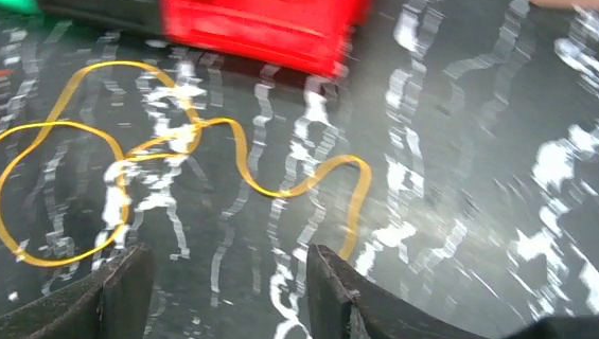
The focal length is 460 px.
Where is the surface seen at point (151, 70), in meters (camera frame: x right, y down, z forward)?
(-0.115, -0.076, 0.349)

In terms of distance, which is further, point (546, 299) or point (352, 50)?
point (352, 50)

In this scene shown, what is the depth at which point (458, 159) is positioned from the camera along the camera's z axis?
0.990 feet

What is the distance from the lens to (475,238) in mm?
288

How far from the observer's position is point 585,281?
0.901 feet

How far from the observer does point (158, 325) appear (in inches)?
11.76

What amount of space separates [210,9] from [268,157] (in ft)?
0.340

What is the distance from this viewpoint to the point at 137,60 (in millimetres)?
353

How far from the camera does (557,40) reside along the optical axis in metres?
0.313

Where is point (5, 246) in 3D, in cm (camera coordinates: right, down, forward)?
(-22.7, 5.9, 32.8)

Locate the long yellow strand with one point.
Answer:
(119, 154)

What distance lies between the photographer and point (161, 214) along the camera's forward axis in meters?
0.318

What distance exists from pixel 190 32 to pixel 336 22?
10.0cm

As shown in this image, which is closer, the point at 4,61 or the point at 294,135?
the point at 294,135

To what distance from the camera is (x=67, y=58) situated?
1.190 ft

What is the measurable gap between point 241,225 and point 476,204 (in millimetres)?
149

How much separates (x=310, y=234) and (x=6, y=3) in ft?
0.972

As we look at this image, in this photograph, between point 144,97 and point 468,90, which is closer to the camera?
point 468,90
